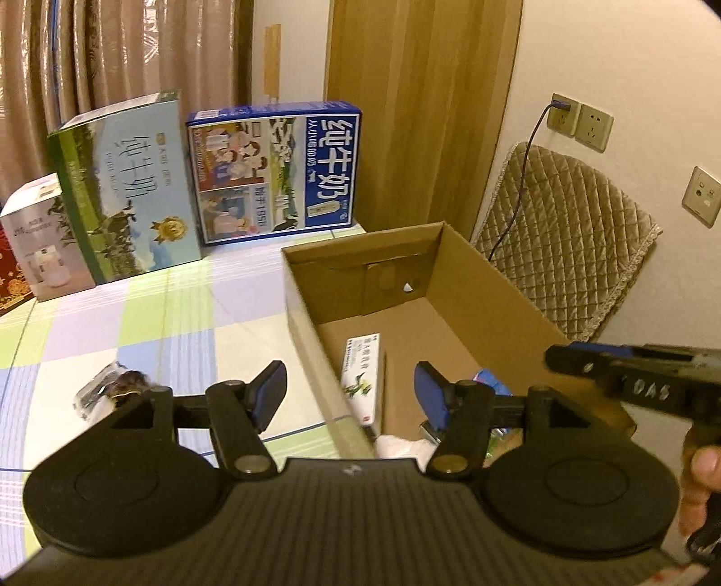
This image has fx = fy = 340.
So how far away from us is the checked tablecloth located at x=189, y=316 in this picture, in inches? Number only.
17.1
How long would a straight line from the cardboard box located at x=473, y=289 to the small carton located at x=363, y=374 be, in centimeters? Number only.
16.8
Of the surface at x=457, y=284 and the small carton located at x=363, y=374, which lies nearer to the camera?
small carton located at x=363, y=374
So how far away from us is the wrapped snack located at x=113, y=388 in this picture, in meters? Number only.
0.278
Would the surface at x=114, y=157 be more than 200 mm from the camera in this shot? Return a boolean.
True
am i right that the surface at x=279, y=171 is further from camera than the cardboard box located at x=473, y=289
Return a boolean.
True
